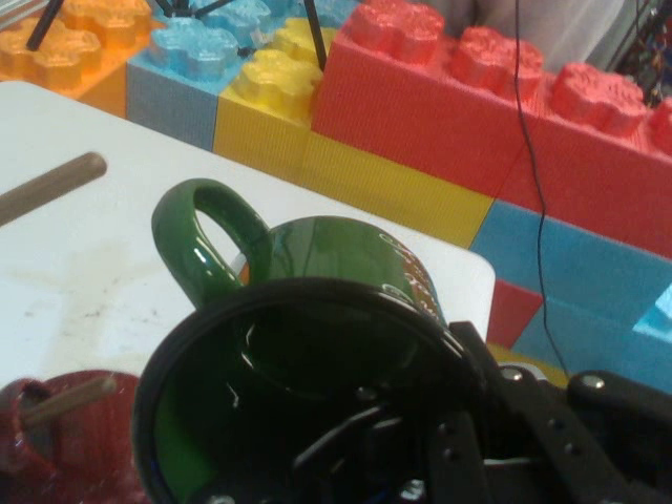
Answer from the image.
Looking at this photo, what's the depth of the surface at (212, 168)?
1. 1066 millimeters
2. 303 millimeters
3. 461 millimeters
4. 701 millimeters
4.
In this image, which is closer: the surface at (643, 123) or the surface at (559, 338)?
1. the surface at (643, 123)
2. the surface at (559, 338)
1.
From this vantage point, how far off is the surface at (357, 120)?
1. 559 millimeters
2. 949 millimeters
2.
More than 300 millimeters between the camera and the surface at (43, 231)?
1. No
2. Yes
2.
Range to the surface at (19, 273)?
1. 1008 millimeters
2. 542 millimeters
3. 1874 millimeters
2.
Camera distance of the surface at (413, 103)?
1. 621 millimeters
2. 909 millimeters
2.
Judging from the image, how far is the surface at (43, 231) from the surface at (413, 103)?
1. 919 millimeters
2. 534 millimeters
2.
